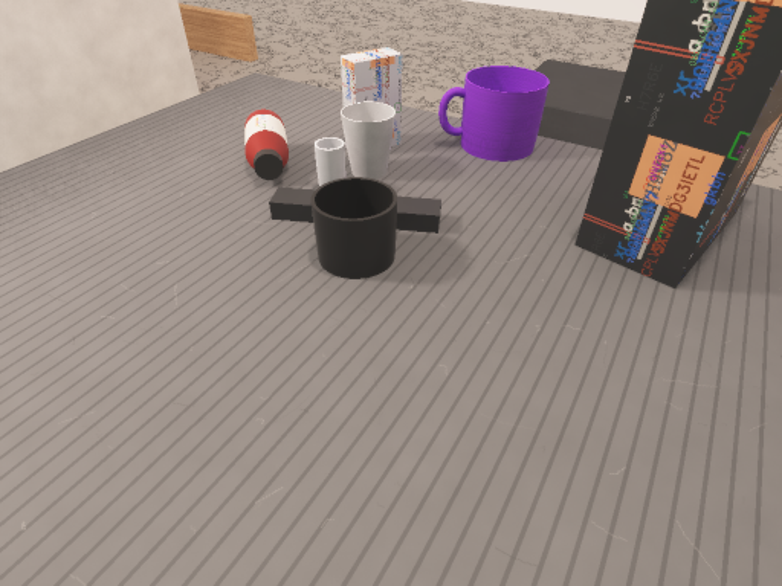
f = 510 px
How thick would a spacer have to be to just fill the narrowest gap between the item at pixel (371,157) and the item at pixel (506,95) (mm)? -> Approximately 76 mm.
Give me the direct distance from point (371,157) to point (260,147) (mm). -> Approximately 118 mm.
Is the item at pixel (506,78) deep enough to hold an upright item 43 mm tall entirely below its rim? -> Yes.
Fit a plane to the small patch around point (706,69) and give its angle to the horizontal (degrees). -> Approximately 90°.
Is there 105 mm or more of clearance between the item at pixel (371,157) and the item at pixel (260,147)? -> No.
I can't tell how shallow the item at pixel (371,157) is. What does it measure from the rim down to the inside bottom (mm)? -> Approximately 60 mm.
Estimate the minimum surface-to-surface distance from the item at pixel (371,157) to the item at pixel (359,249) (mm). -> Approximately 97 mm.
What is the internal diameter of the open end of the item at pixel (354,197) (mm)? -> Approximately 65 mm.
